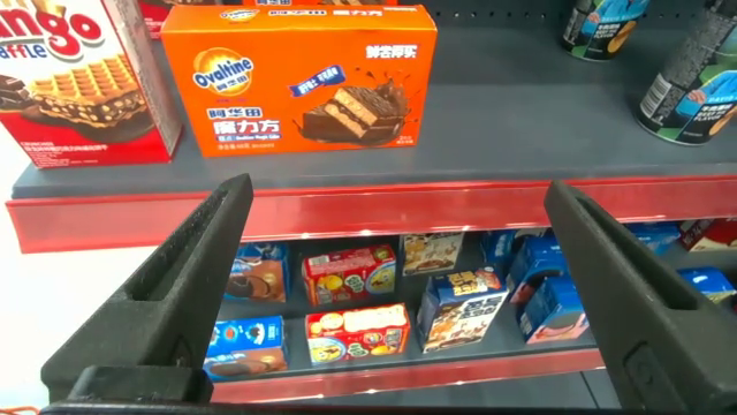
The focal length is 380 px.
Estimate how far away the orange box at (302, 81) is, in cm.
24.8
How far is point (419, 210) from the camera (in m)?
0.288
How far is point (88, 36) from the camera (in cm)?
21.1
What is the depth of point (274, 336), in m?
0.527
